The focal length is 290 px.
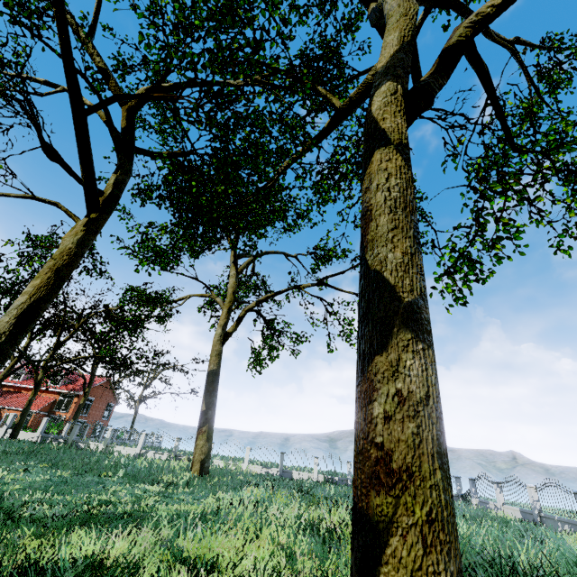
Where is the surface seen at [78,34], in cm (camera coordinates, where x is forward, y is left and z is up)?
(970, 704, 853)

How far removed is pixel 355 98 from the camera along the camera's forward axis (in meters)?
8.06

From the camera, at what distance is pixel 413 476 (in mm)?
2580

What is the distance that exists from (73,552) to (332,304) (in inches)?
888

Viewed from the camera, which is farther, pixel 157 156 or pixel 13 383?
pixel 13 383

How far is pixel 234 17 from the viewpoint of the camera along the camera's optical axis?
9383 millimetres

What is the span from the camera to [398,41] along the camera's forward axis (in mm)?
5516

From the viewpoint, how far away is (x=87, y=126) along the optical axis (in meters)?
8.46

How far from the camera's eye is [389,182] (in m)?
4.06

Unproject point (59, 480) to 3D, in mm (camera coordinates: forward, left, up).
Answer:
(11992, 9538, -7964)

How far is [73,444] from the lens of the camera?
2630 centimetres

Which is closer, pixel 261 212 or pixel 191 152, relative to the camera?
pixel 191 152

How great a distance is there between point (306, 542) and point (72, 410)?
47.0 meters

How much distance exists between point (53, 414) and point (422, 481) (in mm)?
52750

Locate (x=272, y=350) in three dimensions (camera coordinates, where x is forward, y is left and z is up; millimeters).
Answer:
(29234, 1599, -6258)

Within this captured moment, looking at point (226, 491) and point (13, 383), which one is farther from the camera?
point (13, 383)

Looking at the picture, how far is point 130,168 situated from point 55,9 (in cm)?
422

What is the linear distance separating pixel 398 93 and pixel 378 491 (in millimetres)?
5740

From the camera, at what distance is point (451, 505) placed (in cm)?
263

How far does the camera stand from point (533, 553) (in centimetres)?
796

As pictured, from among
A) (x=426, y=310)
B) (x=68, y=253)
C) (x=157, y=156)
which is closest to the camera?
(x=426, y=310)

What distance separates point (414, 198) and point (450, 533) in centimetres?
375

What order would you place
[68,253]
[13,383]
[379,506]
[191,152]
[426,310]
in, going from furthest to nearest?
[13,383], [191,152], [68,253], [426,310], [379,506]
